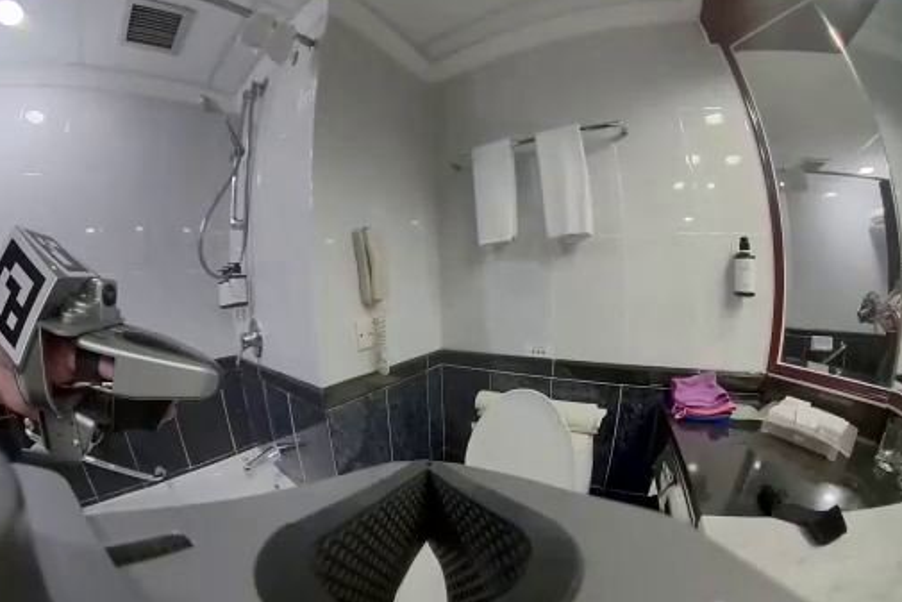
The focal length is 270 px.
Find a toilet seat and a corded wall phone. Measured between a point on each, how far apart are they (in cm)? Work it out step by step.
Toilet seat: at (522, 436), depth ≈ 74.6 cm
Corded wall phone: at (367, 247), depth ≈ 72.0 cm
Gap in the image plane ≈ 70.4 cm
Depth gap = 74.6 - 72.0 = 2.6 cm
Total distance = √(gap in the image plane² + depth gap²) = √(70.4² + 2.6²) = 70.4 cm
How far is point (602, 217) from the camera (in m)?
0.716
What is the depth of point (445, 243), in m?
1.052
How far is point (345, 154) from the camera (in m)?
0.685
